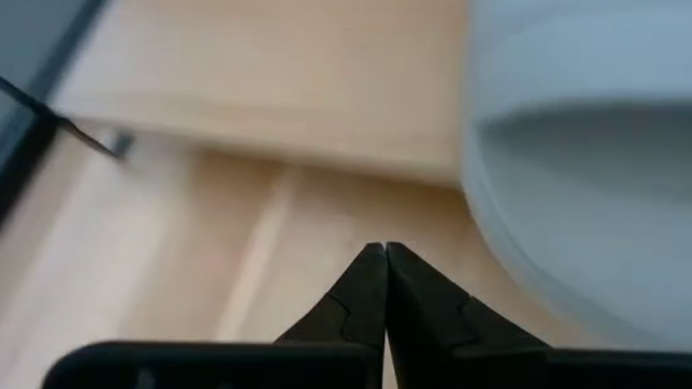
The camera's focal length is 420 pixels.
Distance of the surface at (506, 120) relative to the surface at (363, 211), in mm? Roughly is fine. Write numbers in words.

One hundred millimetres

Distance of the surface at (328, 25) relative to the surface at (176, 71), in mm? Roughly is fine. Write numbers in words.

Seventy-seven millimetres

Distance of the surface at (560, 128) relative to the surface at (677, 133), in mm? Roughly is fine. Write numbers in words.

Thirty millimetres

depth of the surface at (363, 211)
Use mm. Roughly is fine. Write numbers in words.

One hundred ninety-seven millimetres

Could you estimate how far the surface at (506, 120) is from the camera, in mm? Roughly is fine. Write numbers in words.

One hundred six millimetres

